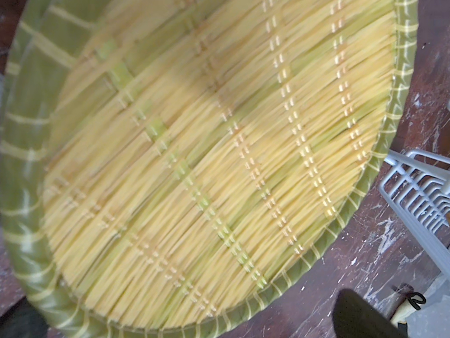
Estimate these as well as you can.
In the end effector's own frame, reaching the yellow woven plate at pixel (204,105) takes a move of 0 centimeters right, 5 centimeters up and 4 centimeters forward.
